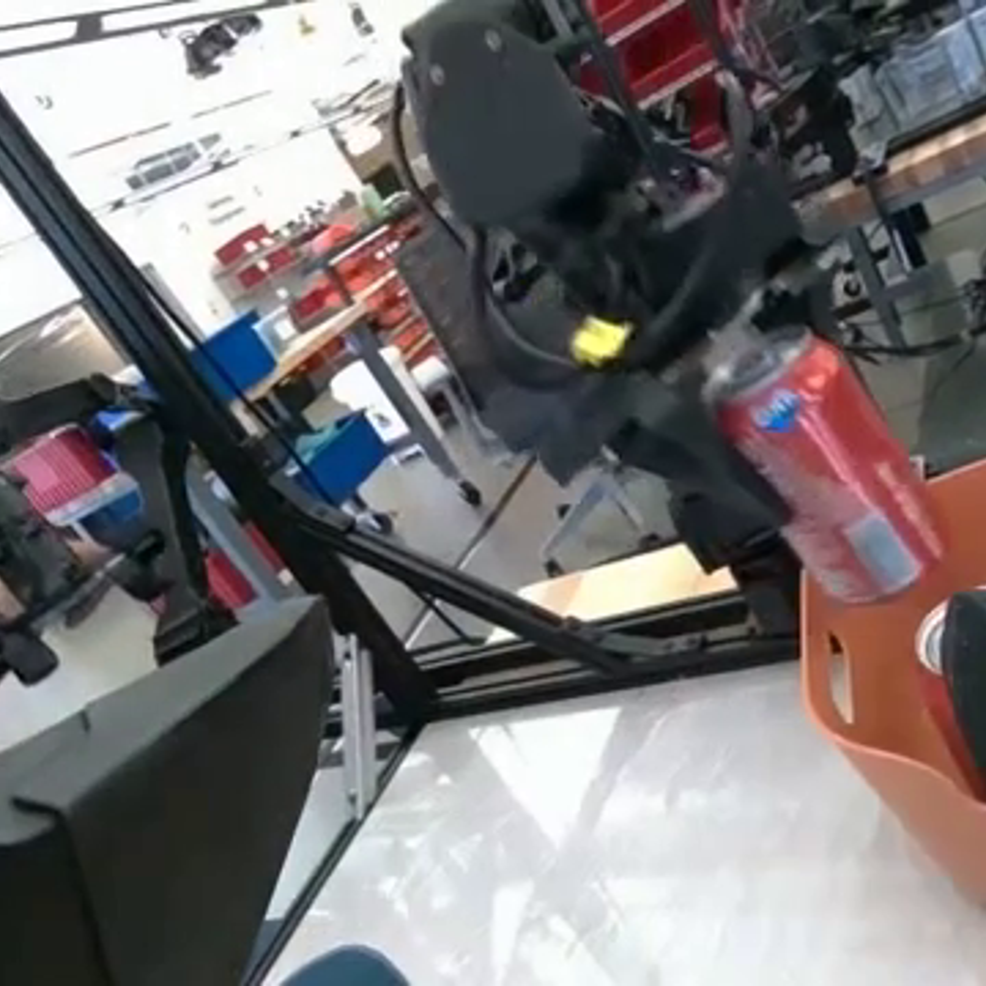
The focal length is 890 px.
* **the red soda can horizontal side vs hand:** Right.
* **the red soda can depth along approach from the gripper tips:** 23.5 centimetres.
